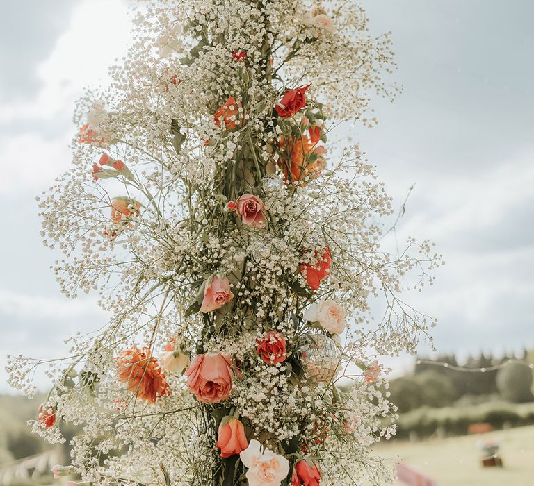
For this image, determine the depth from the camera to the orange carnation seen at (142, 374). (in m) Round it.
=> It's 1.3 m away.
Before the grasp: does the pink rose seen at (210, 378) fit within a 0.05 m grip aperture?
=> No
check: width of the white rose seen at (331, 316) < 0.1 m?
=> Yes
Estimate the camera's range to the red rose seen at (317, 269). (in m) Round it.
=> Depth: 1.3 m.
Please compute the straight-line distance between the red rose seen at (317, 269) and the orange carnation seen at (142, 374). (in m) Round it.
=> Roughly 0.3 m in a straight line.
